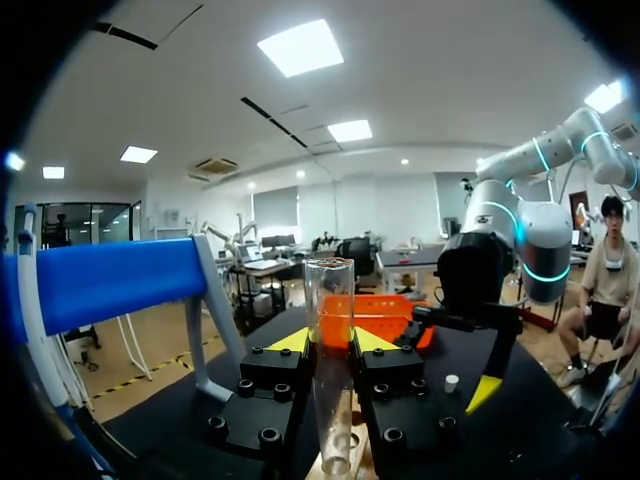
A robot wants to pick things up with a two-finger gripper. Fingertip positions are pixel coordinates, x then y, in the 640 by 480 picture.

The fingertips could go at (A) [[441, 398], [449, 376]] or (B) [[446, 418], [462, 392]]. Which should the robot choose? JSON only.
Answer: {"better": "A", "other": "misses"}

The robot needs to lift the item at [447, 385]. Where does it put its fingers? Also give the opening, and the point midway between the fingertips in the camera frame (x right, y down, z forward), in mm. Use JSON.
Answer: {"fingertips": [[439, 385], [460, 390]], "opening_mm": 40, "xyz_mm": [194, 224, 253]}

